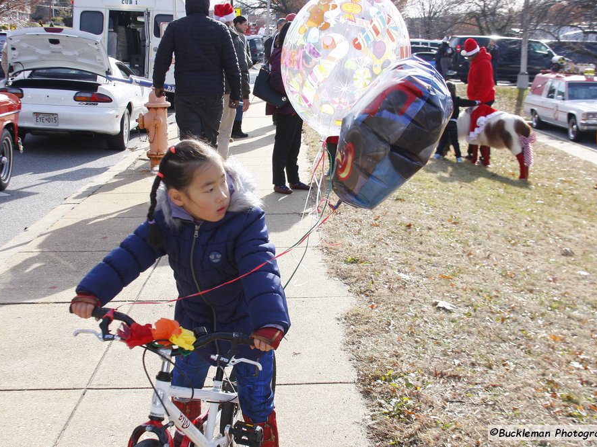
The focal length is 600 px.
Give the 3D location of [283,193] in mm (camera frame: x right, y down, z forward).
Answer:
(-191, -366, 7381)

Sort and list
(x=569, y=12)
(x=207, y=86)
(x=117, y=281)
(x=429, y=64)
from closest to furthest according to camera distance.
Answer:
(x=117, y=281)
(x=429, y=64)
(x=207, y=86)
(x=569, y=12)

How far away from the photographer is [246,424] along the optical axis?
252 cm

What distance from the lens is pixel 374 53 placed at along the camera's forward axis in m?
3.43

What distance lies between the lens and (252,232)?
2.33 meters

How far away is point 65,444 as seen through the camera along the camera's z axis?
290 centimetres

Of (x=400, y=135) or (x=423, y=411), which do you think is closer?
(x=400, y=135)

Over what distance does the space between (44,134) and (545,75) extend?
1251cm

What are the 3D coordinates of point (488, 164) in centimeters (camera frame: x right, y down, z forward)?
(332, -103, 1050)

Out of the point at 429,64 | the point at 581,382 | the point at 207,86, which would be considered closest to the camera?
the point at 429,64

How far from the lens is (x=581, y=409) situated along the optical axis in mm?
3181

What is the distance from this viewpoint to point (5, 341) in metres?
3.83

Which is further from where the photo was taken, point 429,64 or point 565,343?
point 565,343

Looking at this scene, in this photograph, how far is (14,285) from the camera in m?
4.70

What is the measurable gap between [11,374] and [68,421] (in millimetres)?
653

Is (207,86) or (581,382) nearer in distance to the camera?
(581,382)

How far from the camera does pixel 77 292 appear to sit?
88.4 inches

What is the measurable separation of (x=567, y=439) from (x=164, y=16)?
1494 centimetres

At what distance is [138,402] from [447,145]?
868 cm

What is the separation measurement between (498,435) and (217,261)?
1.71 meters

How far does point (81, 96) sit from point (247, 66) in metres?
2.74

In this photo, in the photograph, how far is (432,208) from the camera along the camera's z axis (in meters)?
7.30

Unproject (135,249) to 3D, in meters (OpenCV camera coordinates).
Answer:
(-0.65, 0.10, 2.37)
